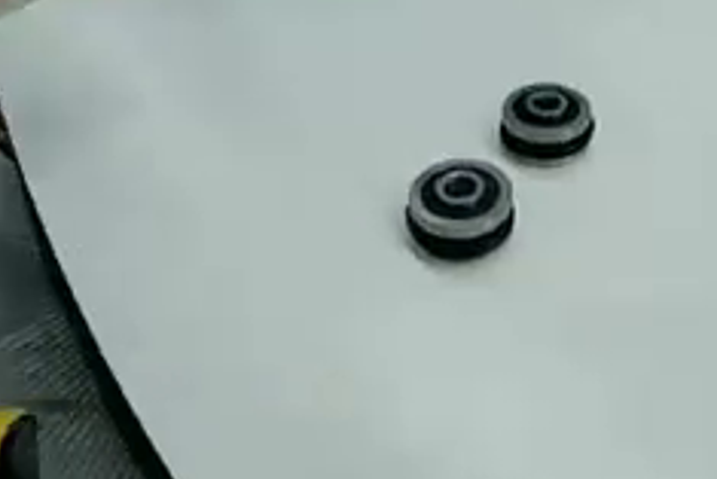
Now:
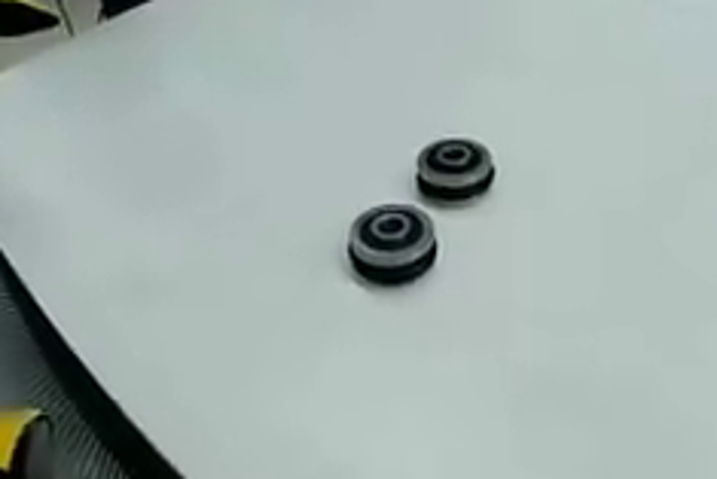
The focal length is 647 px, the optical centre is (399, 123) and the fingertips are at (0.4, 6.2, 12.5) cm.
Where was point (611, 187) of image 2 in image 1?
out of view
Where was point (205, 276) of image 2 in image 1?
[247, 231]
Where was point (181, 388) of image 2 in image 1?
[200, 363]
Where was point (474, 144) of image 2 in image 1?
[571, 93]
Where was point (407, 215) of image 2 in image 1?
[481, 173]
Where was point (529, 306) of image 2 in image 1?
[614, 293]
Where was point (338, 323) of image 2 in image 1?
[391, 295]
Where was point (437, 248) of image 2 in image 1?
[514, 216]
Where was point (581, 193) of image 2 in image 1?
[686, 157]
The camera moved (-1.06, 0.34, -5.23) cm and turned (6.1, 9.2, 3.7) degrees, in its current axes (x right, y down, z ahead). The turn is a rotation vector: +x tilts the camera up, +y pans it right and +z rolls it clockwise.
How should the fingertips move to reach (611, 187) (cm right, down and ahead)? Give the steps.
Same point in image 1: out of view, so can't triangulate
Depth by eye ≈ 35.1 cm
Right of the camera ≈ 12.0 cm
Down from the camera ≈ 3.6 cm
Offset = (right, down, depth) - fingertips = (12.0, 3.6, 35.1) - (0.4, 6.2, 12.5) = (11.6, -2.6, 22.6) cm
If I closed now, would that point be between the fingertips? no
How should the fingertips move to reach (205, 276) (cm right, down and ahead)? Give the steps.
Same point in image 1: (247, 231)
Lens distortion: too large to triangulate
Depth by eye ≈ 31.6 cm
Right of the camera ≈ -9.9 cm
Down from the camera ≈ 7.9 cm
Offset = (right, down, depth) - fingertips = (-9.9, 7.9, 31.6) - (0.4, 6.2, 12.5) = (-10.3, 1.7, 19.1) cm
If I closed now, would that point be between the fingertips? no
